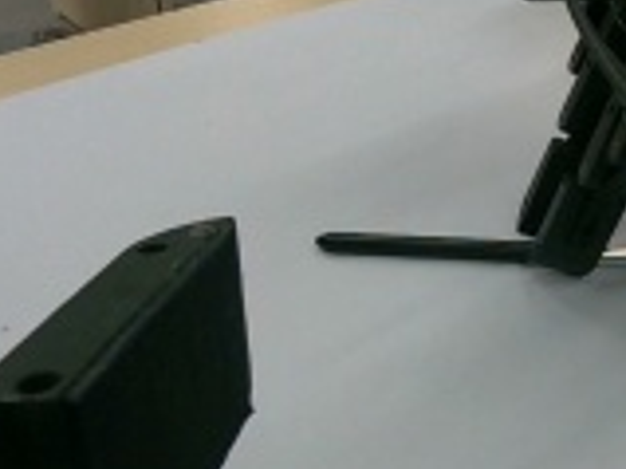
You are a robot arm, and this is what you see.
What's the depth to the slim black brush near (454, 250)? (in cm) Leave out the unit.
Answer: 31.8
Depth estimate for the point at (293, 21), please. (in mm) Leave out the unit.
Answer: 510
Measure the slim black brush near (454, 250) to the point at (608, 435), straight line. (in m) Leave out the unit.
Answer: 0.097
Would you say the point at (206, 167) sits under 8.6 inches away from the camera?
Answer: No
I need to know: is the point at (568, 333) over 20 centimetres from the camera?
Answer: Yes
